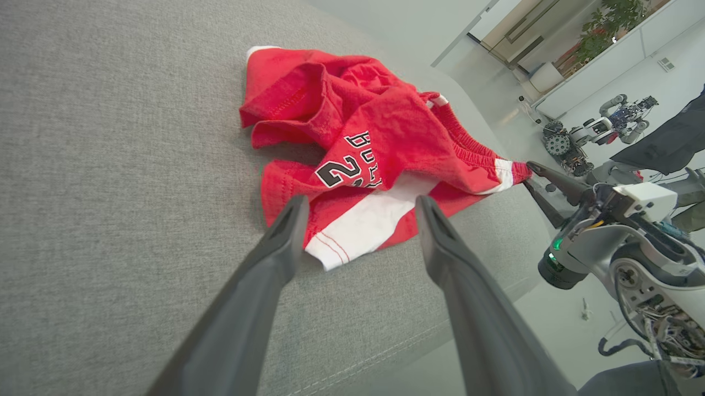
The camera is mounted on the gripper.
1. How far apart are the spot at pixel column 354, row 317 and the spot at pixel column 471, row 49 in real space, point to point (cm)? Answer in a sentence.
Between the spot at pixel column 354, row 317 and the spot at pixel column 471, row 49, the distance is 331.8 cm.
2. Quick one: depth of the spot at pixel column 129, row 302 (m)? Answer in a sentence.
The spot at pixel column 129, row 302 is at a depth of 0.125 m.
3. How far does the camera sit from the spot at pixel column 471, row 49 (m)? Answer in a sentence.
In camera coordinates, the spot at pixel column 471, row 49 has a depth of 2.814 m.
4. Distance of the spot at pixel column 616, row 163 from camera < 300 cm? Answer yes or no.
Yes.
